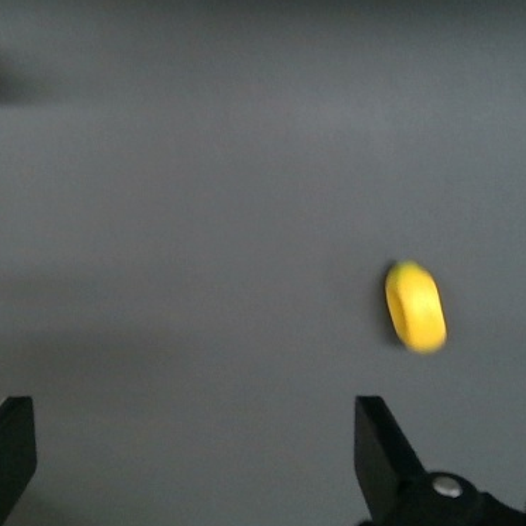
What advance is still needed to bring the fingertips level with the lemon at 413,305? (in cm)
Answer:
about 34.3 cm
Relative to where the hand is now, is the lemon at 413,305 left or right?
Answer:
right
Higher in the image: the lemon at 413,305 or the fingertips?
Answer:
the lemon at 413,305
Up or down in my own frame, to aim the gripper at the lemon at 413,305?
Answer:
down
